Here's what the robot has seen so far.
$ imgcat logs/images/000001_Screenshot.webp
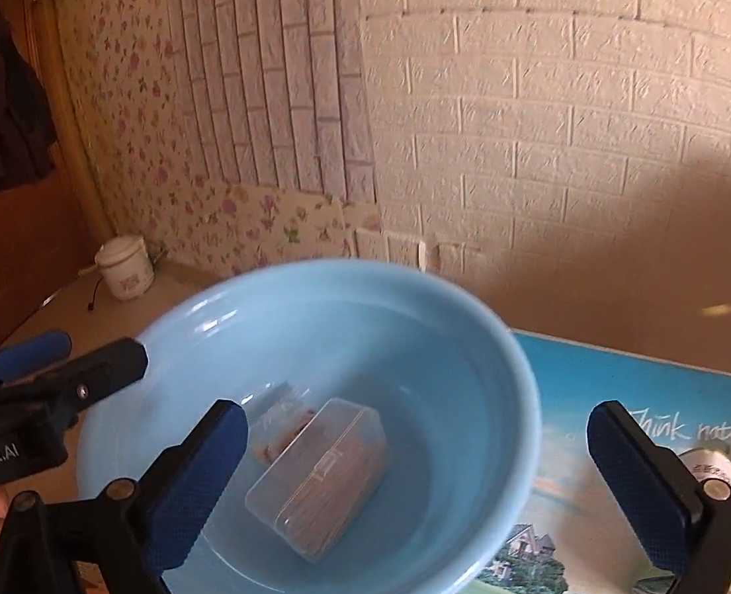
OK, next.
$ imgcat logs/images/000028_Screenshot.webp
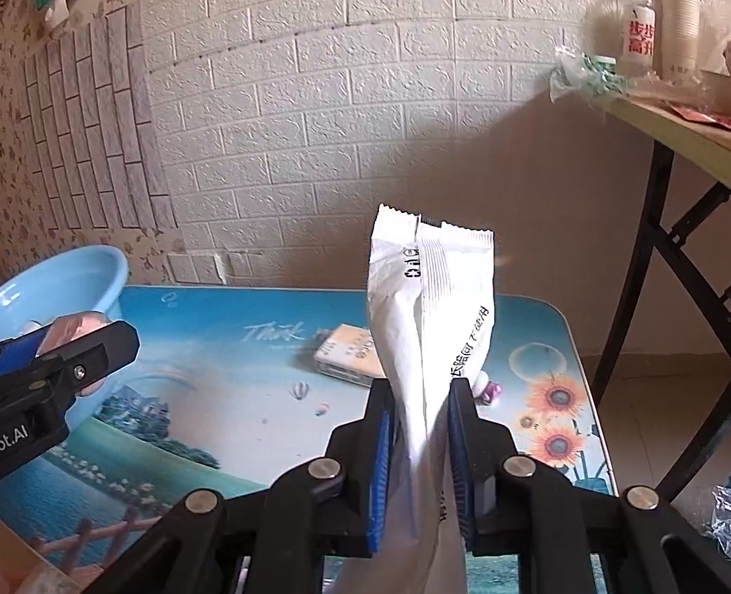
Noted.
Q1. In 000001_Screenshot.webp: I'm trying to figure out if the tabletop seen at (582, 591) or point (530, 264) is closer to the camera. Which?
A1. The tabletop seen at (582, 591).

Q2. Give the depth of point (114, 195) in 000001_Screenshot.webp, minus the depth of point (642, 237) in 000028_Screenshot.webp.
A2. 39.8 inches.

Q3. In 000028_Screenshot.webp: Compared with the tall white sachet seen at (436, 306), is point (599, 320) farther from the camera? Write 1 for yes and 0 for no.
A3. 1

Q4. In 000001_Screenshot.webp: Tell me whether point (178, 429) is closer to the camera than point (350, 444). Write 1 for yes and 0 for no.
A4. 0

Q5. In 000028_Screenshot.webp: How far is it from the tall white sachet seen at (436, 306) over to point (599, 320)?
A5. 35.4 inches.

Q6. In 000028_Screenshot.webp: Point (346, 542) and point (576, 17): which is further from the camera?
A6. Point (576, 17).

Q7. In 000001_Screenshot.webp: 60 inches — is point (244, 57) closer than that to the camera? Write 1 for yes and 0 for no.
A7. 1

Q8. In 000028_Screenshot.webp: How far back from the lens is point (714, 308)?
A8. 15.0 inches.

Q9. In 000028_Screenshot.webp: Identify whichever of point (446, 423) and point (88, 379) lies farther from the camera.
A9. Point (88, 379).

